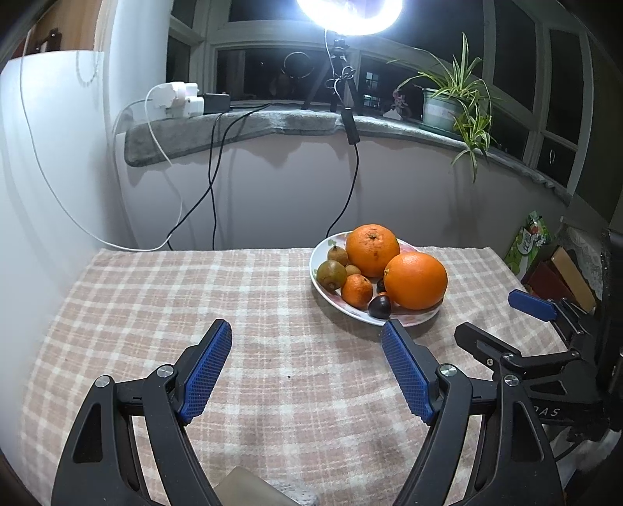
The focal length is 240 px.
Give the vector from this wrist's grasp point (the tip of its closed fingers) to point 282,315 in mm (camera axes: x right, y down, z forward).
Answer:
(-27, 29, 135)

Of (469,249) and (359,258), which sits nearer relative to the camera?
(359,258)

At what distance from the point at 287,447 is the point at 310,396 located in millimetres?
54

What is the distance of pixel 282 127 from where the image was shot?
0.365m

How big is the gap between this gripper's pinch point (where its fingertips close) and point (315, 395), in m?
0.109

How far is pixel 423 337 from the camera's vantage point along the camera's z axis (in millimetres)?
248

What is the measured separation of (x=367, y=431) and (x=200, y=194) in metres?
0.474

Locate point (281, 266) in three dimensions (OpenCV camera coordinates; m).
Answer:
(-0.035, 0.011, 0.333)

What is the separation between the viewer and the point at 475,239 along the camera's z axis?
60.4 cm

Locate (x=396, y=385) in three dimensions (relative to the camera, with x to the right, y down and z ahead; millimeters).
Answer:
(87, 124, 200)

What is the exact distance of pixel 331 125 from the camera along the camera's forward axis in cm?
37.9

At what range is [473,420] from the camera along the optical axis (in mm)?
156

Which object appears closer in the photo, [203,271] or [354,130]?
[203,271]

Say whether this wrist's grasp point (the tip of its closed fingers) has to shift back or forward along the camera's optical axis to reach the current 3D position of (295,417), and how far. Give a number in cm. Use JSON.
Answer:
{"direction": "forward", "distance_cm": 4.3}

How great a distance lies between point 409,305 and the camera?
0.784ft

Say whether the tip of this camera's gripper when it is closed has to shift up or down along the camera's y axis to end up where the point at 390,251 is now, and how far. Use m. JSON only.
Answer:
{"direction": "up", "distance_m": 0.044}

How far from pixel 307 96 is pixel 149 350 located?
0.533m

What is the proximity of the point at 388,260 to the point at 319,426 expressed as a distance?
20.4cm

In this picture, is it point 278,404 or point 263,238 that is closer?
point 278,404

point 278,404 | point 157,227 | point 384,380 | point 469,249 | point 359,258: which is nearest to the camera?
point 278,404

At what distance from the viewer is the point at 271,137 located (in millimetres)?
391

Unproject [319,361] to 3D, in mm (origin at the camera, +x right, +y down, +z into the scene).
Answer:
(12, 102, 223)

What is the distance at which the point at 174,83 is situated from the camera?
290 mm

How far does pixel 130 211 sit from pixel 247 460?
0.528 m

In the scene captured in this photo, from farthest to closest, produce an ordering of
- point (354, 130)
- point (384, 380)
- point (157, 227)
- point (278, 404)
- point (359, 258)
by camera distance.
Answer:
point (157, 227) → point (354, 130) → point (359, 258) → point (384, 380) → point (278, 404)

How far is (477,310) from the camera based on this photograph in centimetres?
27.5

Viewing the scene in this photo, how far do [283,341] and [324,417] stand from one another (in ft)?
0.299
